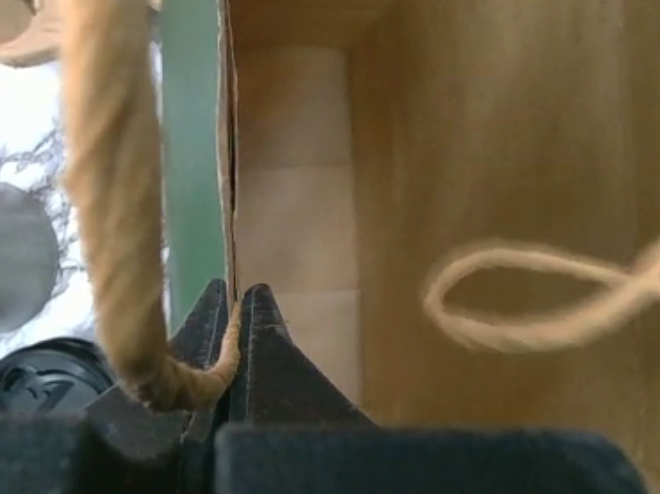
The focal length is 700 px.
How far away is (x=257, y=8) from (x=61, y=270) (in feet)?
0.769

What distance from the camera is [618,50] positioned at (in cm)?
18.9

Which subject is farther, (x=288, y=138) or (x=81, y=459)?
(x=288, y=138)

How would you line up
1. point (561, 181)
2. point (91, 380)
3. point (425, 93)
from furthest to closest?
point (91, 380), point (425, 93), point (561, 181)

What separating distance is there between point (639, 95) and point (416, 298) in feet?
0.488

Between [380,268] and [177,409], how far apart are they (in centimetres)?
27.7

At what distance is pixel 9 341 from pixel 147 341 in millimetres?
448

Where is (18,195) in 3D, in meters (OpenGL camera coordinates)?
(-0.207, 0.034, -0.448)

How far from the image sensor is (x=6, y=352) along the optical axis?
46.3 centimetres

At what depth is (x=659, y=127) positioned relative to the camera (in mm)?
178

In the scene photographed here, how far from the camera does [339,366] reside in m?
0.385

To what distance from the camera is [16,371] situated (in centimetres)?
41.0

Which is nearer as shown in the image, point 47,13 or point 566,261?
point 566,261

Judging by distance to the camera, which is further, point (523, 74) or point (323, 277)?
point (323, 277)

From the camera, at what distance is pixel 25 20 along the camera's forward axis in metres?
0.428

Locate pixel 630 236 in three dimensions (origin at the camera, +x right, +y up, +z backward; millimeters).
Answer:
(78, 3, -189)

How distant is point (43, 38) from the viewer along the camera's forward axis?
392 mm

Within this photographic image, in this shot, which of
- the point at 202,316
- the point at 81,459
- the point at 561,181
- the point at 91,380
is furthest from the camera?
the point at 91,380

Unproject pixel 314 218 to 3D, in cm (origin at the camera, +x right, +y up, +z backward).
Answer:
(-0.9, 1.6, -38.7)

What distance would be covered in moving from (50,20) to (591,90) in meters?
0.360

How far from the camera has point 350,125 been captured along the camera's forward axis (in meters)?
0.384

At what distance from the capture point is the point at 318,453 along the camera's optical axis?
0.111ft

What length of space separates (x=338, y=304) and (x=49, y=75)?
0.834 ft
